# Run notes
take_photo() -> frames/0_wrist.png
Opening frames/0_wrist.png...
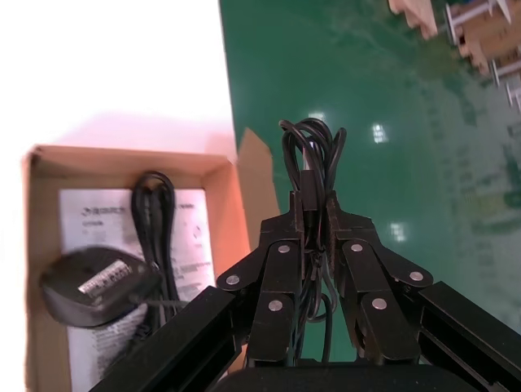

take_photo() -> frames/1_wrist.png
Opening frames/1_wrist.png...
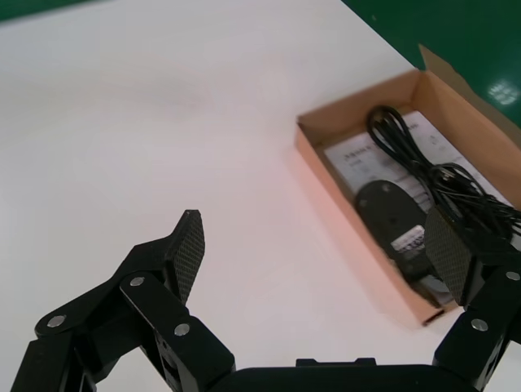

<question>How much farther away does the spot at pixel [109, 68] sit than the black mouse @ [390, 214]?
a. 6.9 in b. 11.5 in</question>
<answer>a</answer>
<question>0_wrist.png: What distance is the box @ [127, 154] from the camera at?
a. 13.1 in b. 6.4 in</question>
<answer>a</answer>
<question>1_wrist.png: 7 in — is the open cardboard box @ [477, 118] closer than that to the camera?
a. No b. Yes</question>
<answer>a</answer>
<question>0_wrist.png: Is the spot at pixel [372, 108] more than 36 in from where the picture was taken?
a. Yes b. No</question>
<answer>a</answer>
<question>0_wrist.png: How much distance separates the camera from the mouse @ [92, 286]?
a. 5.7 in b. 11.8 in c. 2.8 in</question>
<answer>b</answer>
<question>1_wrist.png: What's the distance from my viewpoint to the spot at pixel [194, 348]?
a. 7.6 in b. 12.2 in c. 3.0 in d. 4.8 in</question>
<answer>c</answer>
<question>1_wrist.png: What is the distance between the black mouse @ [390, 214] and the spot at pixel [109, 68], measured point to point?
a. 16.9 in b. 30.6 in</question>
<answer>a</answer>
